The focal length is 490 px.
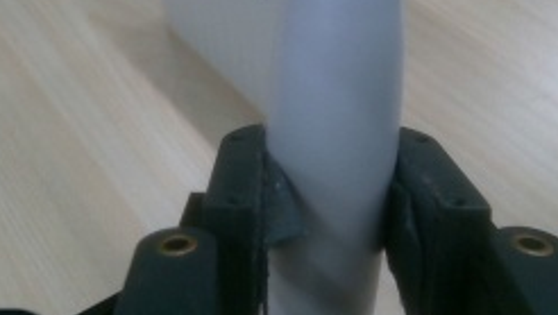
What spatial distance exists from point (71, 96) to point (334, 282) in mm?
243

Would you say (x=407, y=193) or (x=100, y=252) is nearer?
(x=407, y=193)

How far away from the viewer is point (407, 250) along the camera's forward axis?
84 mm

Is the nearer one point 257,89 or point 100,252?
point 100,252

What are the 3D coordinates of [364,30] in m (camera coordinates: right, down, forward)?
(0.014, -0.020, 0.078)

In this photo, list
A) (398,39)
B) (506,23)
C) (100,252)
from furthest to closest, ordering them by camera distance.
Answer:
(506,23) > (100,252) > (398,39)

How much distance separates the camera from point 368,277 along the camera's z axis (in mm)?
97

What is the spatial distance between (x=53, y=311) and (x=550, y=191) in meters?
0.249

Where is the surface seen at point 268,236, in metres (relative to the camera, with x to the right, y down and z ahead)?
(-0.002, 0.014, 0.088)

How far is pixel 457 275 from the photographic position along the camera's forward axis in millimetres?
76

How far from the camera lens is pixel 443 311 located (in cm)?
7.8

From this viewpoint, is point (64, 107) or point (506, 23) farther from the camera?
point (506, 23)

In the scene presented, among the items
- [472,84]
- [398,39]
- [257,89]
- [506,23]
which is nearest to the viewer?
[398,39]

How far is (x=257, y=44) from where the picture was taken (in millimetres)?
231

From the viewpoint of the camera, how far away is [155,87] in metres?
0.293

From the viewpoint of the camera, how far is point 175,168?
26.2 centimetres

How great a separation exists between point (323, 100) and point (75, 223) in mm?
198

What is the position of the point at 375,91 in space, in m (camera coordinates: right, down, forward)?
(0.016, -0.011, 0.082)

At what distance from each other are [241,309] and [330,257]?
23 mm

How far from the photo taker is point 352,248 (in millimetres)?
92

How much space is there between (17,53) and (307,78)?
28.8cm

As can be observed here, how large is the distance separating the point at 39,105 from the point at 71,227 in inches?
3.38

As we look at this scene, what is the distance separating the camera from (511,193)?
257 millimetres
